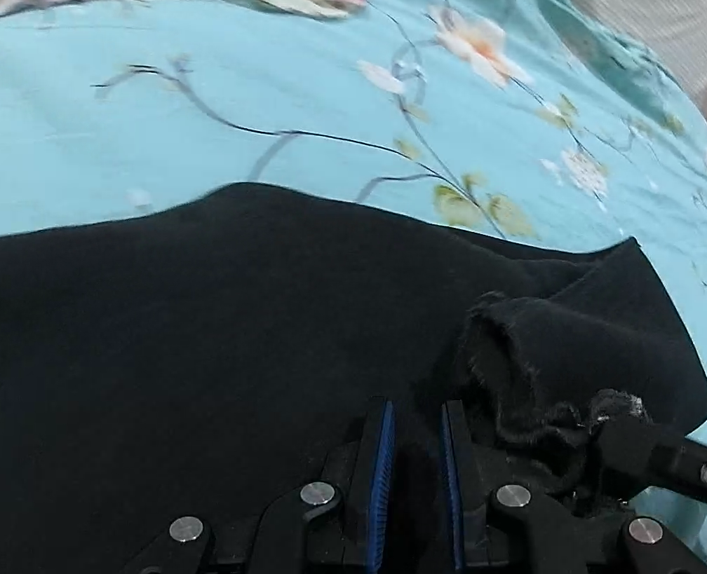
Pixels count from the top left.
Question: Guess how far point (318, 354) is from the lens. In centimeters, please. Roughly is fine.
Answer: Measured from the camera, point (318, 354) is 14 cm away.

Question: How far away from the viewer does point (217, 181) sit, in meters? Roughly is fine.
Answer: From the viewpoint of this photo, point (217, 181) is 0.18 m away.

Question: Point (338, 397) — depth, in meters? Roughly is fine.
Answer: The z-distance from the camera to point (338, 397) is 0.13 m.

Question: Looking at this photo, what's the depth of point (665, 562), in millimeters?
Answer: Point (665, 562) is at a depth of 48 mm.

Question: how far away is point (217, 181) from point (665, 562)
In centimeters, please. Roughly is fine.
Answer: The distance of point (665, 562) from point (217, 181) is about 20 cm.

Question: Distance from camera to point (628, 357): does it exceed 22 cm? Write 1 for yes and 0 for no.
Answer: 0

